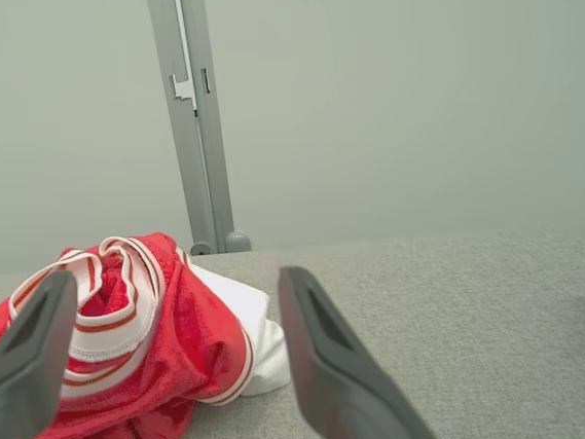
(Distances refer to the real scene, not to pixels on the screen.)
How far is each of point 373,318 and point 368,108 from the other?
460 mm

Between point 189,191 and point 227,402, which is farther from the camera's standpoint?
point 189,191

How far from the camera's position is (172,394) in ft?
0.80

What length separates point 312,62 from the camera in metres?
0.74

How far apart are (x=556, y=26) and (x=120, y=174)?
2.019 feet

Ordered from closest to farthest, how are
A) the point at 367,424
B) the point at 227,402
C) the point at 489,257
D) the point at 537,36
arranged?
the point at 367,424 → the point at 227,402 → the point at 489,257 → the point at 537,36

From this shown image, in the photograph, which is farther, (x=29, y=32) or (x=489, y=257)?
(x=29, y=32)

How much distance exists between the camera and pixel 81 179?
76.9cm

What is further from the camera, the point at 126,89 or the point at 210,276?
the point at 126,89

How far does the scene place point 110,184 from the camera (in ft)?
2.54

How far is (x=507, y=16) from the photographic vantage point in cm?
73.7

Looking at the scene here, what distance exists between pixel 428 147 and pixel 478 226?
0.15 m

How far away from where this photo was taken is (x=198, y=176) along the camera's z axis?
785mm

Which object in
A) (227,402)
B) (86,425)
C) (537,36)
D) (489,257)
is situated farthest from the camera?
(537,36)

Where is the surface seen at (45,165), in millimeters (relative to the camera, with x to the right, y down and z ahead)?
(-388, -90, 754)

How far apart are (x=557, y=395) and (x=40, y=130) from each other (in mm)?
716

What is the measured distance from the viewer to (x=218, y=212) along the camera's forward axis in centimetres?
81.6

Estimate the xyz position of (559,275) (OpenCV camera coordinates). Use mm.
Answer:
(188, 41, 423)

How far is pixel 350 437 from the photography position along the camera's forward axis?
0.251 ft

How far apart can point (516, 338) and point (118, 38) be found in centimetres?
61.1

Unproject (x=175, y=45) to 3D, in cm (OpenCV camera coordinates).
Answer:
(-16.3, -24.6, 71.2)

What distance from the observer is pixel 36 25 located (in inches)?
26.69

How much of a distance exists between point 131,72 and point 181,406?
0.57m
